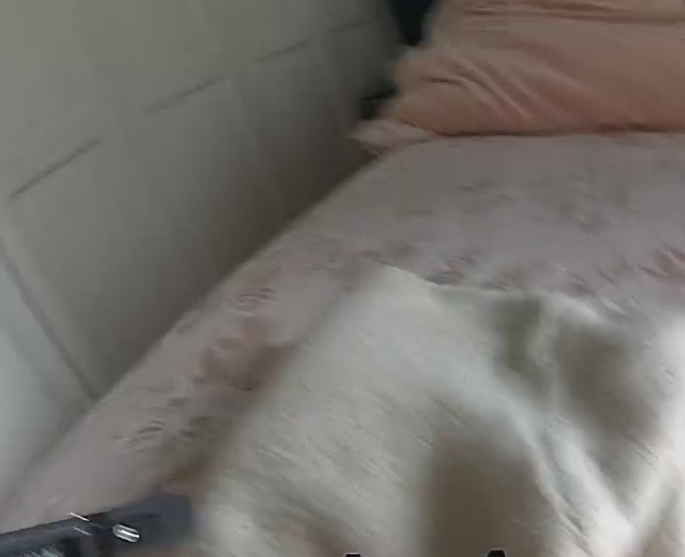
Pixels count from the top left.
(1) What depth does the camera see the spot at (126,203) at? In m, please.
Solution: About 1.274 m.
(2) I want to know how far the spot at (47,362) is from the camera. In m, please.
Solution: The camera is 1.098 m from the spot at (47,362).
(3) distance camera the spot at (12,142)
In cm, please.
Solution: Maybe 104.2 cm.
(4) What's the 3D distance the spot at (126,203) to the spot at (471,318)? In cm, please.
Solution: My estimate is 112.1 cm.
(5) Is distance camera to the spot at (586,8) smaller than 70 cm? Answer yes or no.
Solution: No
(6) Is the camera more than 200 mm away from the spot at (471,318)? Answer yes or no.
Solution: Yes
